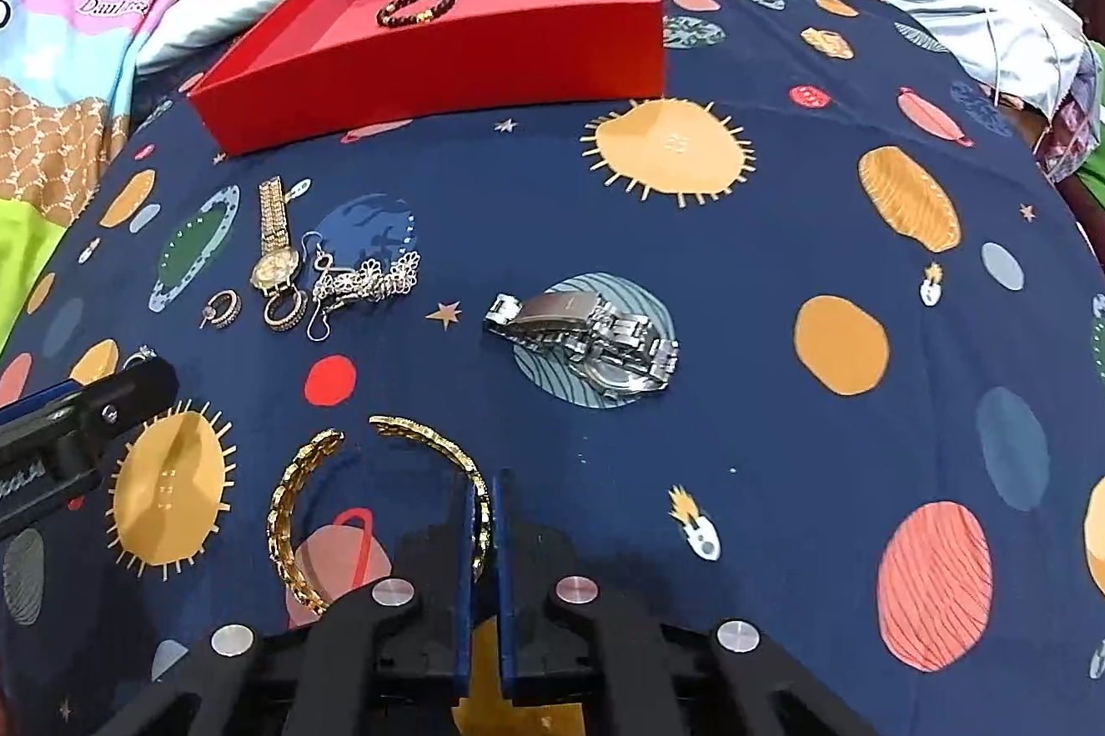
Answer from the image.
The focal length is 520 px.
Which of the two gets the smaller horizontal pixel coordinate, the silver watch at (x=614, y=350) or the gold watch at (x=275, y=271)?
the gold watch

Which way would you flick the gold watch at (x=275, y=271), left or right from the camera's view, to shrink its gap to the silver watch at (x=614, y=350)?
right

